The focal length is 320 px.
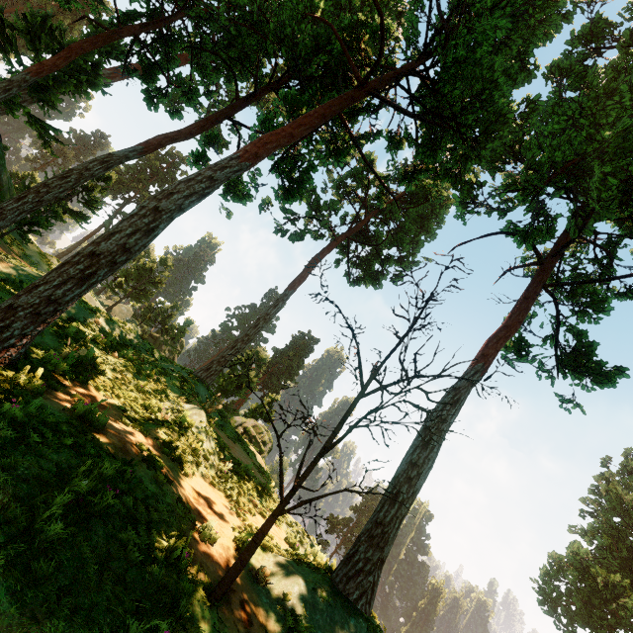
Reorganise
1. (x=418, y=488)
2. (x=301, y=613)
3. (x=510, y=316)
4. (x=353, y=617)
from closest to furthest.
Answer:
(x=301, y=613) < (x=353, y=617) < (x=418, y=488) < (x=510, y=316)

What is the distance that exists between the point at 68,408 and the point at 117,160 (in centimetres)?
1286

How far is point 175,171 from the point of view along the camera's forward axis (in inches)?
2256

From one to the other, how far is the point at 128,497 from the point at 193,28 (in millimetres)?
23382

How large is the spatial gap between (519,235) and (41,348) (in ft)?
55.6

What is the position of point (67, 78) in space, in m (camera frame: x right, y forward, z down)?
(-16.96, 21.58, -16.22)

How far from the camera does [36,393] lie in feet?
19.6

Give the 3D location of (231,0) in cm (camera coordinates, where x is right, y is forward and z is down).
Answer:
(-374, 1398, -1396)

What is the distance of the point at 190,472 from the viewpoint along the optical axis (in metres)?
8.46

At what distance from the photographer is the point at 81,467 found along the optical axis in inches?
166

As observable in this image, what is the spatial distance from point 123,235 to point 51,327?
15.9 ft

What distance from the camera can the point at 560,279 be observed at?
18047 mm

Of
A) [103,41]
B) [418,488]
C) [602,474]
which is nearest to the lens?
[418,488]

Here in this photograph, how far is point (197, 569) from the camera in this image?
5.31 m

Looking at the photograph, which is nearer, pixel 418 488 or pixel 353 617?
pixel 353 617

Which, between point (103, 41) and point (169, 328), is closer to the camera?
point (103, 41)

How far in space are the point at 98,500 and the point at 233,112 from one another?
19.4 metres

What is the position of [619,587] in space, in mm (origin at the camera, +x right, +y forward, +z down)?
(28136, 29375, 25106)

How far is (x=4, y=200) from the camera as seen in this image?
2109 cm

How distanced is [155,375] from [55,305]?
714cm

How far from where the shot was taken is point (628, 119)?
923 centimetres

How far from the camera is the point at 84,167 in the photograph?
45.1 ft

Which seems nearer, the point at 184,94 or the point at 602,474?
the point at 184,94
